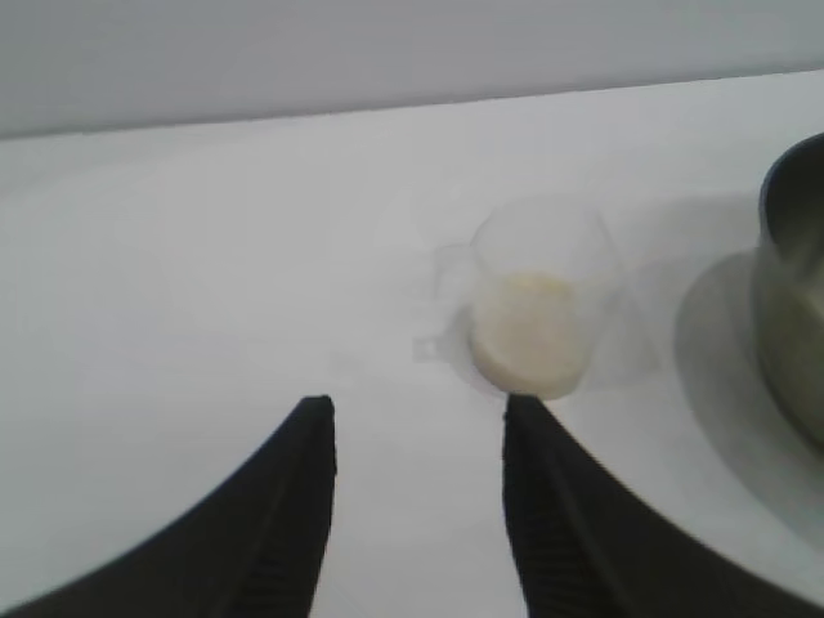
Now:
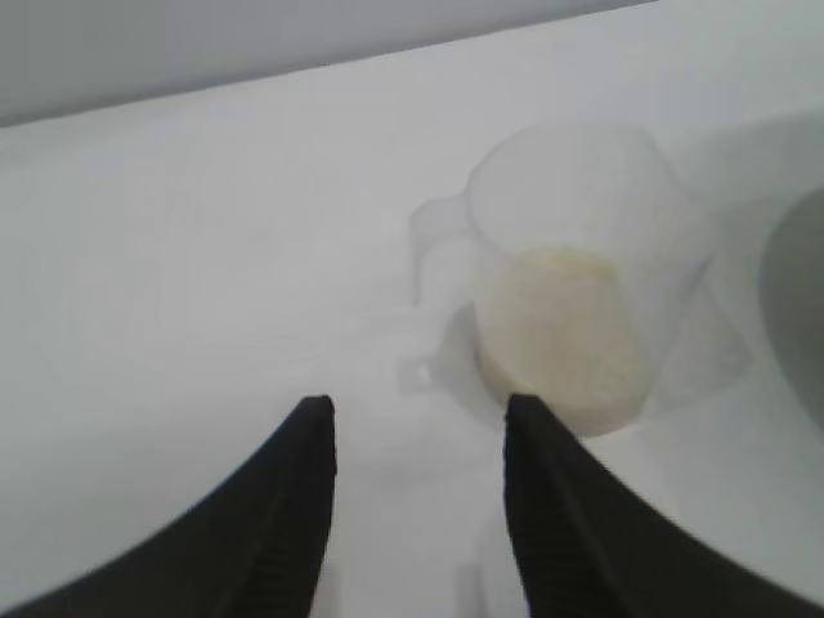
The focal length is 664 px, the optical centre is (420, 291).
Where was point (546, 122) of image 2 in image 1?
[540, 172]
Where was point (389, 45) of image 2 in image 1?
[423, 93]
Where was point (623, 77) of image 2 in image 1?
[604, 142]
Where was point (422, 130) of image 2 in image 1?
[444, 168]
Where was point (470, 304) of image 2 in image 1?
[470, 305]
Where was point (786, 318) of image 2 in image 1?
[688, 336]
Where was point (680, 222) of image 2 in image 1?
[627, 260]
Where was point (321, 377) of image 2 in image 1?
[360, 344]
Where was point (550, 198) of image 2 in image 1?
[532, 236]
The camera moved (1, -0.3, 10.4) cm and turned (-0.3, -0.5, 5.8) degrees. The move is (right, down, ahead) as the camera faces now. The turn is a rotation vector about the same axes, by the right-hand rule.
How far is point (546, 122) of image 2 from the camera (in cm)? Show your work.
Same point in image 1: (540, 172)
Lens distortion: small
With the camera's turn undone = (540, 172) rotated by (0.3, 0.5, -5.8) degrees = (533, 156)
Parallax in y = 156 - 122 = 34 px
Pixels from centre = 156 - 291 = -135 px
Depth = (focal length · move down - pixels from centre · move ahead) / parallax = (664 · (-0.3) - (-135) · 10.4) / 34 = (-199.2 - (-1404)) / 34 = 1204.8 / 34 = 35.4 cm
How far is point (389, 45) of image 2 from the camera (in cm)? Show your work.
Same point in image 1: (423, 93)
Lens distortion: small
With the camera's turn undone = (423, 93) rotated by (0.3, 0.5, -5.8) degrees = (409, 90)
Parallax in y = 90 - 45 = 45 px
Pixels from centre = 90 - 291 = -201 px
Depth = (focal length · move down - pixels from centre · move ahead) / parallax = (664 · (-0.3) - (-201) · 10.4) / 45 = (-199.2 - (-2090.4)) / 45 = 1891.2 / 45 = 42.0 cm
